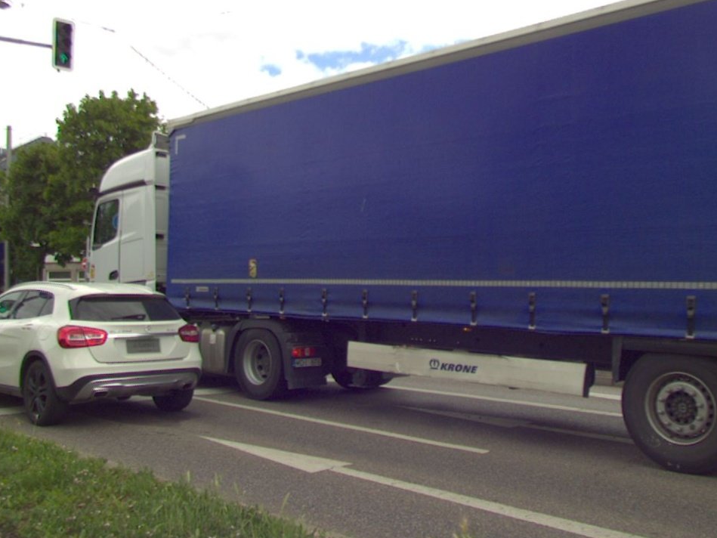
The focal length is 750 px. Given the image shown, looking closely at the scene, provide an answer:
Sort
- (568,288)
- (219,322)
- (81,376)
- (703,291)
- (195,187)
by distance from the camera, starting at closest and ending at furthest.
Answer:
(703,291) < (568,288) < (81,376) < (219,322) < (195,187)

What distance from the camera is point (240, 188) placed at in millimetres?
10345

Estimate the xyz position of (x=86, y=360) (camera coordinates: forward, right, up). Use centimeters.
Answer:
(711, -255, -84)

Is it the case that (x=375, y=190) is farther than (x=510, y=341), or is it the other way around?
(x=375, y=190)

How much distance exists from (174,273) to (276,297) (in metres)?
2.44

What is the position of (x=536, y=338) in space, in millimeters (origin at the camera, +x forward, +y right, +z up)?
(7197, 1702, -646)

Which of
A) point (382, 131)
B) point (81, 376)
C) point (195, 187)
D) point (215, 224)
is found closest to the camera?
point (81, 376)

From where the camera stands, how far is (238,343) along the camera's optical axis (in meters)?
7.99

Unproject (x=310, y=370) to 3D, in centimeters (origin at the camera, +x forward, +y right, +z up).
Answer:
(962, -62, -126)

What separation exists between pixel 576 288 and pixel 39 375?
5463mm

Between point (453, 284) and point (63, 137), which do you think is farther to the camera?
point (63, 137)

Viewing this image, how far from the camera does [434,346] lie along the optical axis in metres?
8.39

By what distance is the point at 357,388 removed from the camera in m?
9.34

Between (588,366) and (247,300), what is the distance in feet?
16.0

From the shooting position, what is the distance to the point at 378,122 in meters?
8.57

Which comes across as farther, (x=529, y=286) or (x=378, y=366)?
(x=378, y=366)

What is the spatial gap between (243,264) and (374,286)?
245 centimetres

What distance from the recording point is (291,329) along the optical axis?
1206cm

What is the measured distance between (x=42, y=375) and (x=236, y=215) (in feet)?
11.6

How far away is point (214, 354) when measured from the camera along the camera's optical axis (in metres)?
7.80

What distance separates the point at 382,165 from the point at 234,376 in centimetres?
279

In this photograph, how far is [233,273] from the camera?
10.5m

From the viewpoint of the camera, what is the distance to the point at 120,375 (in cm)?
697
